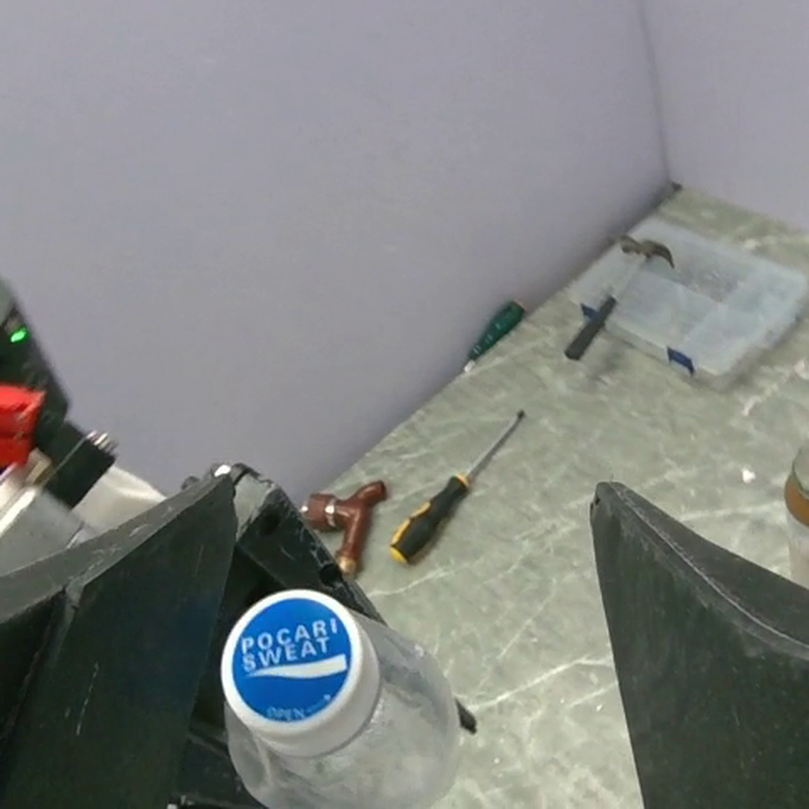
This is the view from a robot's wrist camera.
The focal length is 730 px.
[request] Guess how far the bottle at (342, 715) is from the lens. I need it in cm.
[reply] 14.4
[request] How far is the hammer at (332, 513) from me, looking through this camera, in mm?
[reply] 757
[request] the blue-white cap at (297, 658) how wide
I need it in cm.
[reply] 3.3
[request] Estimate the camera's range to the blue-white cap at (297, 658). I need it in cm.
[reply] 14.7
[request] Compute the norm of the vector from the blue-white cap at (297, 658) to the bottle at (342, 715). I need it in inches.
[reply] 0.6
